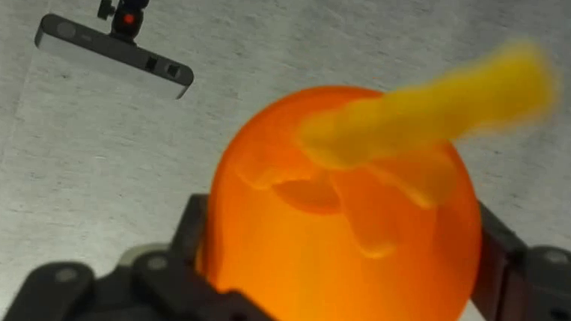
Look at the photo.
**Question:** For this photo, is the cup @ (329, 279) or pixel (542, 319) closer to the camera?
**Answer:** Pixel (542, 319) is nearer the lens.

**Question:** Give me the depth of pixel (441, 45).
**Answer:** About 1154 mm.

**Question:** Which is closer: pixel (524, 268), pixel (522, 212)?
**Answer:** I'd say pixel (524, 268).

